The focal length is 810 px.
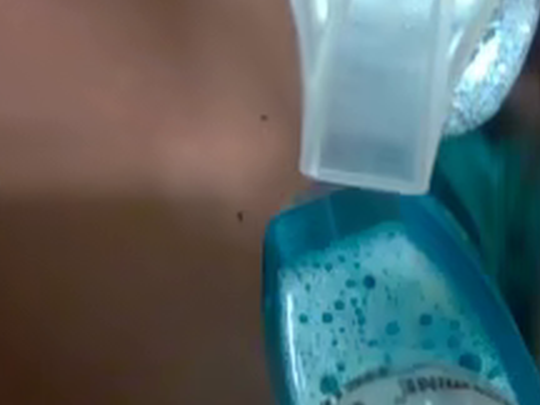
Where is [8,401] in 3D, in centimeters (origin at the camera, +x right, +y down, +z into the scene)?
(-8.0, 6.2, 27.3)

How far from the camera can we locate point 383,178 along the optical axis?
7.8 centimetres

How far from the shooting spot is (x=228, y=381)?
0.858ft

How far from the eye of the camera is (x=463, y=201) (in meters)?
0.154

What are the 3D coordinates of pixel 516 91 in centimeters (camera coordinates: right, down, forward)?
(4.8, -2.1, 15.1)

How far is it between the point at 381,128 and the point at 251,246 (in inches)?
6.99

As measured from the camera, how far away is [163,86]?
0.248m

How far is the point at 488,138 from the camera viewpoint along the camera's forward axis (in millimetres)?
153

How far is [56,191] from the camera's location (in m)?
0.259

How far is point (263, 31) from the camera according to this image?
0.241 meters

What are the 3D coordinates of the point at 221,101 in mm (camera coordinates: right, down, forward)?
(-13, -30, 247)

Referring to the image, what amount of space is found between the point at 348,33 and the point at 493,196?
0.091m

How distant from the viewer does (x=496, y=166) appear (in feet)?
0.510

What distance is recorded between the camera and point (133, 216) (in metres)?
0.257
